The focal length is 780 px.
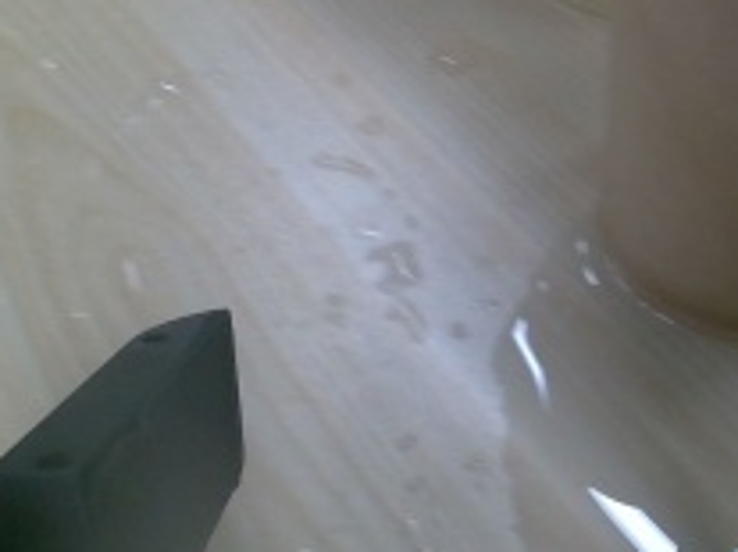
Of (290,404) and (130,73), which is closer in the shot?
(290,404)

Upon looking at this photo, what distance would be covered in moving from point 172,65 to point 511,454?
12.1 cm

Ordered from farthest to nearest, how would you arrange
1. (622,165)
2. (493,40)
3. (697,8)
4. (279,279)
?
(493,40) > (279,279) > (622,165) > (697,8)

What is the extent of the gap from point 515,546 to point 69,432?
7.7cm

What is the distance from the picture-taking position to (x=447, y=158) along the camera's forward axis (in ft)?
0.542

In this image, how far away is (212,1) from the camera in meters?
0.200

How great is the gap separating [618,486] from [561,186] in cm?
6.3

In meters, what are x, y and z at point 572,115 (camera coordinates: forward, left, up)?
(0.167, -0.045, 0.035)

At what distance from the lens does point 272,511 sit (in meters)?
0.130

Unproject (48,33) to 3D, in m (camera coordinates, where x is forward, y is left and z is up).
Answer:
(0.200, 0.077, 0.059)

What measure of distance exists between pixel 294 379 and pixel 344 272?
2.4 centimetres

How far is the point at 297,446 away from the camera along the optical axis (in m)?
0.136

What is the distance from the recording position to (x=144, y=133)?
179mm

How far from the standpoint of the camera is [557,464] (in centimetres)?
12.7

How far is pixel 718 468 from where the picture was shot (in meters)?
0.123

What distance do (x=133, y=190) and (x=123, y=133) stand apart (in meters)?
0.017

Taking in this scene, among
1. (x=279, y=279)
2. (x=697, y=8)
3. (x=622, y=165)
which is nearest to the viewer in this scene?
(x=697, y=8)

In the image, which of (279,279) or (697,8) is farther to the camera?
(279,279)

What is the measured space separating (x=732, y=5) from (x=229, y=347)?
0.069 meters

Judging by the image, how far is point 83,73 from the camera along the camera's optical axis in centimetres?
19.2

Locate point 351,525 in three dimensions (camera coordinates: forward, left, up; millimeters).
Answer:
(127, 3, -41)

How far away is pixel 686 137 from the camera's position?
0.325 feet

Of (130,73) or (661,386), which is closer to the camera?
(661,386)
